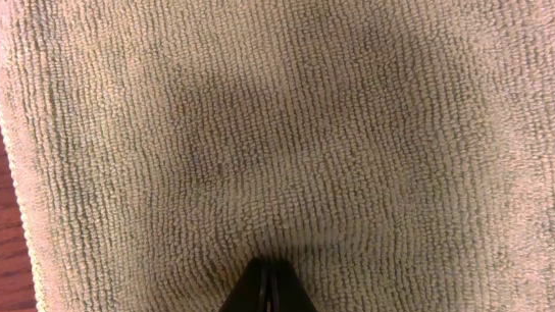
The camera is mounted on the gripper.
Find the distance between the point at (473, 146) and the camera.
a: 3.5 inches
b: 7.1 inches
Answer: a
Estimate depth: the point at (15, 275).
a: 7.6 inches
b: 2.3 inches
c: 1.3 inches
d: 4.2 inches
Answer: d
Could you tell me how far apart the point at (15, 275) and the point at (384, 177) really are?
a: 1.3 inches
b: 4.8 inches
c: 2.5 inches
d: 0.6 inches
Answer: b
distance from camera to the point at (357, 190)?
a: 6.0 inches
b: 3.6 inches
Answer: b
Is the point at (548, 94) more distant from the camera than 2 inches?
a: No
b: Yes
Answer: b
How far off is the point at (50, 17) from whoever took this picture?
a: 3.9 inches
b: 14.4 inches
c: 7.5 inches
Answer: a
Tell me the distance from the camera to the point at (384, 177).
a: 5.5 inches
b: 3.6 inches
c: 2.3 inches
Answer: b
